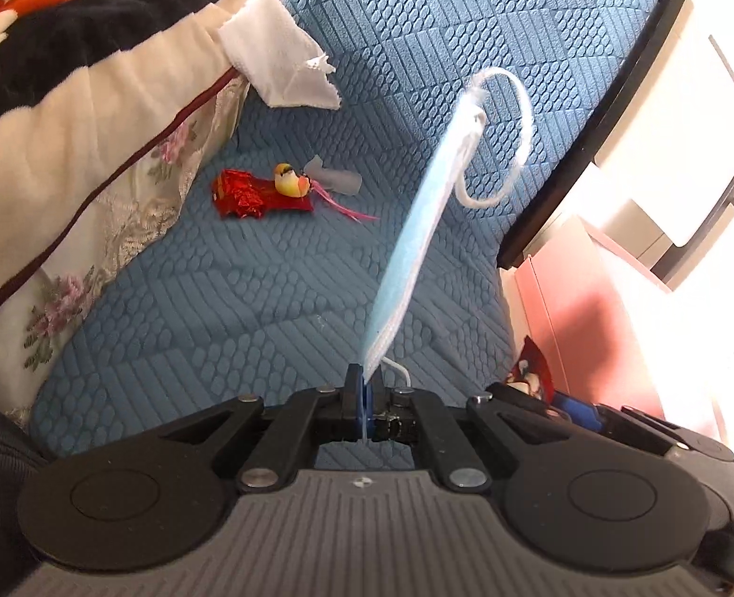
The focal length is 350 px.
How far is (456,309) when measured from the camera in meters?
0.34

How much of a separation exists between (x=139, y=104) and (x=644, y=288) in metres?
0.66

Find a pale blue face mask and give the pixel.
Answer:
(420, 221)

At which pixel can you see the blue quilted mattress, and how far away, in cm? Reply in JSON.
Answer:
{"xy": [252, 287], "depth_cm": 26.1}

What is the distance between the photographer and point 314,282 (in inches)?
11.45

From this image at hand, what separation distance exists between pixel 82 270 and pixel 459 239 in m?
0.39

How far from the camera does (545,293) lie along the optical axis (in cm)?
37.7

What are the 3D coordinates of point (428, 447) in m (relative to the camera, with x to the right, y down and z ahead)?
(0.014, 0.033, 0.073)

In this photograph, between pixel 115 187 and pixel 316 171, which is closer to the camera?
pixel 115 187

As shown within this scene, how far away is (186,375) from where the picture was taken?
19.8 cm

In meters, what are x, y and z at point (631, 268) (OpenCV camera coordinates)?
(0.390, -0.042, 0.414)

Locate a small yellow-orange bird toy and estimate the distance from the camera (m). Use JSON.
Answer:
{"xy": [291, 181], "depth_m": 0.305}

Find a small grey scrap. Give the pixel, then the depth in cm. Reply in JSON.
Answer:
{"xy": [335, 176], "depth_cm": 37.0}

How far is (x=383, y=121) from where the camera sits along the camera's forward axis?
351mm

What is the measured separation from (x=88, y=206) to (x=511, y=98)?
38.8cm

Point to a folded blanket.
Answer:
[82, 112]

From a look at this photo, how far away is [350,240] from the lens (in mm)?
342

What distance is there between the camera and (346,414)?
0.10 m

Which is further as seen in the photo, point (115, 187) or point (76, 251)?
point (115, 187)

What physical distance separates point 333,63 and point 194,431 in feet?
1.18

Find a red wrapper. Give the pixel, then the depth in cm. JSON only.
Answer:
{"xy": [243, 200], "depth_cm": 29.6}

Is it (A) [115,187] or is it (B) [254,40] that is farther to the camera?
(B) [254,40]

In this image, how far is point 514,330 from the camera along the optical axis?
37.4 centimetres
